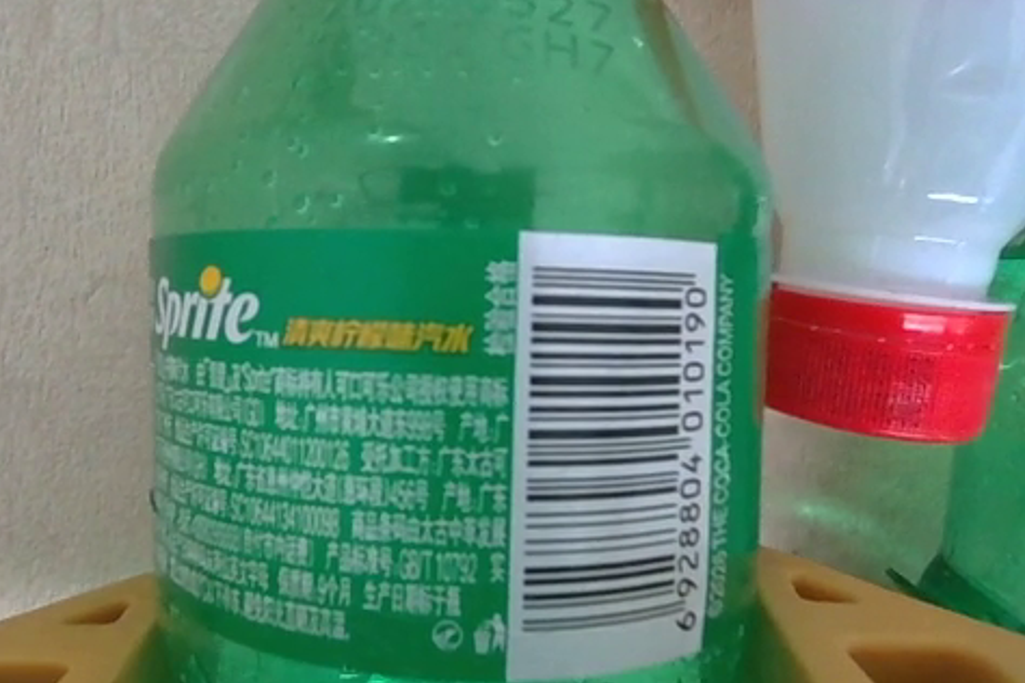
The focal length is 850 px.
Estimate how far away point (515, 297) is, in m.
0.063
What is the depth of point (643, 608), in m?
0.067
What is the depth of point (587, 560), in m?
0.065
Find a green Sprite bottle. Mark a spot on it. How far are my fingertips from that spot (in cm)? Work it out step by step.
Where the fingertips would meet: pixel (448, 600), depth ≈ 9.4 cm
Green Sprite bottle: pixel (407, 104), depth ≈ 6.6 cm
Ahead = object depth − fingertip depth = 6.6 − 9.4 = -2.8 cm
Right of the fingertips ≈ -0.3 cm
Down from the fingertips ≈ -4.9 cm
Total distance = √(ahead² + right² + down²) = √((-2.8)² + (-0.3)² + (-4.9)²) = 5.7 cm
